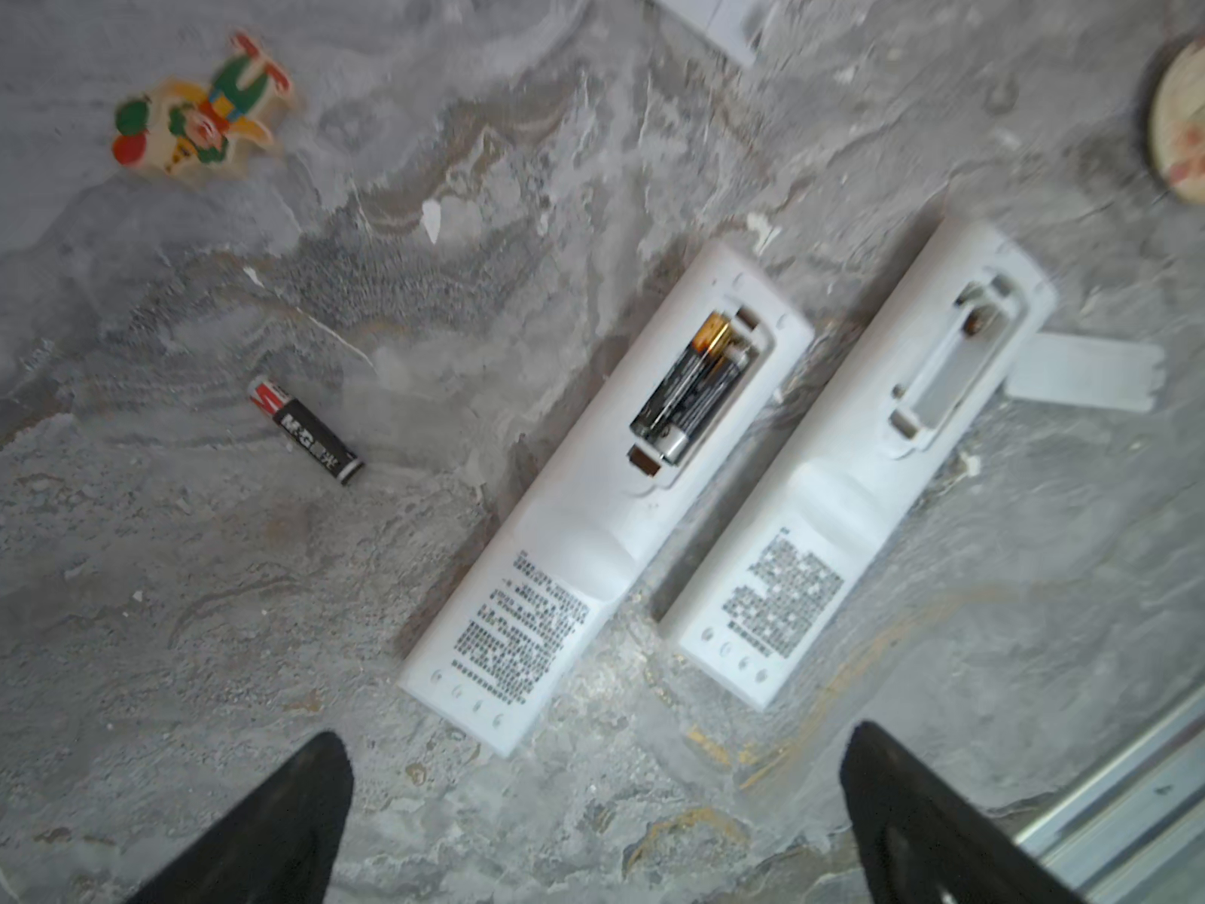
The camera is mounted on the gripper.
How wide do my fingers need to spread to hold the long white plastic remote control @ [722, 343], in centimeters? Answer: 4.8
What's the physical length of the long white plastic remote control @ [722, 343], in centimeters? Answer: 17.6
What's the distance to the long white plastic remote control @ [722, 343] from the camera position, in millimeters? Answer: 173
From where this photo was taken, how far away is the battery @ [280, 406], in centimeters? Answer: 16.6
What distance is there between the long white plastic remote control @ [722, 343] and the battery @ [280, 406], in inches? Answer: 5.8
